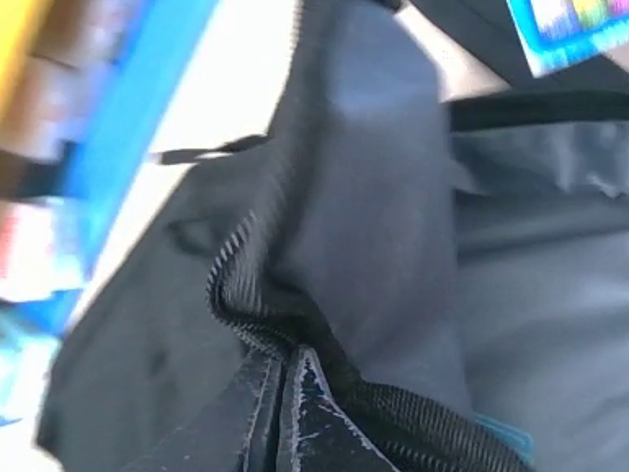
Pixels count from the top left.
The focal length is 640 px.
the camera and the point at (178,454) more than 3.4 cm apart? yes
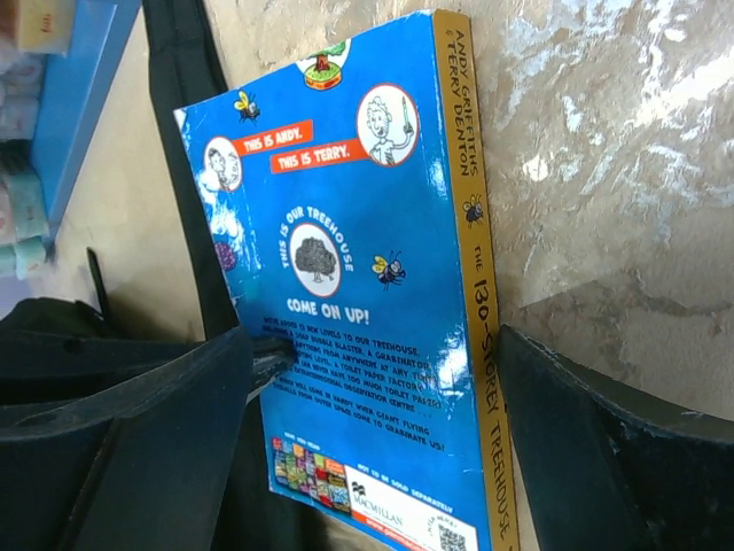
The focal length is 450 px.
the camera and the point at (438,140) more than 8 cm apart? yes
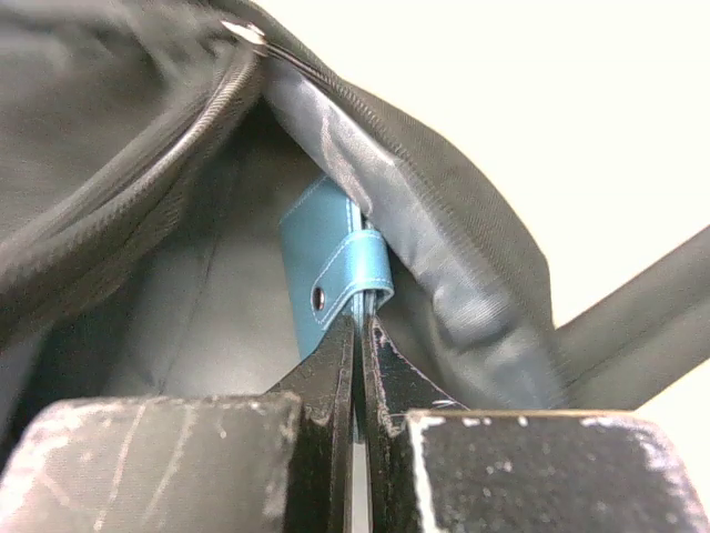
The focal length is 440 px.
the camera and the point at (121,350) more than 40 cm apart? no
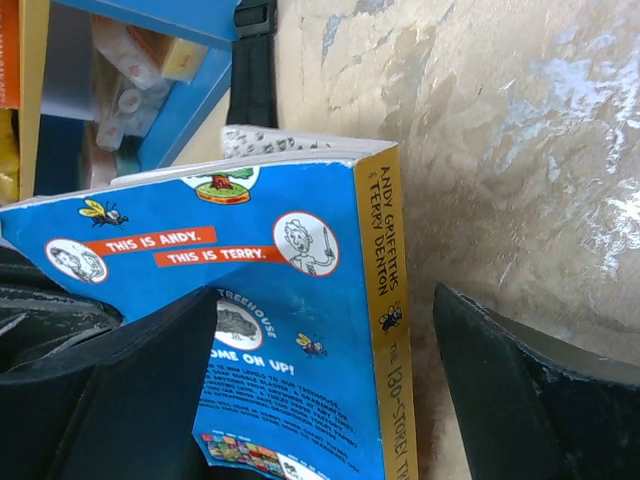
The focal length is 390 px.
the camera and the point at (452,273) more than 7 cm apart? yes
